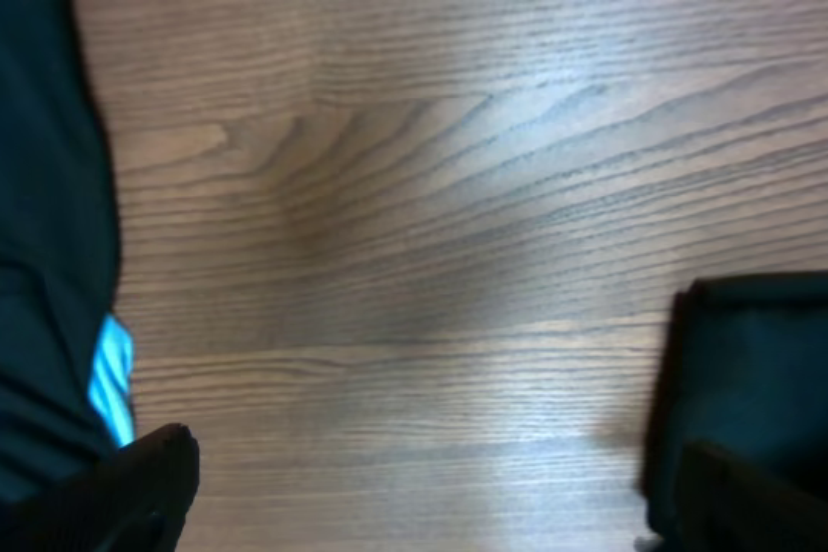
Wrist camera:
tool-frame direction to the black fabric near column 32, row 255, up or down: down
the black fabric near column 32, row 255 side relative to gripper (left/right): left
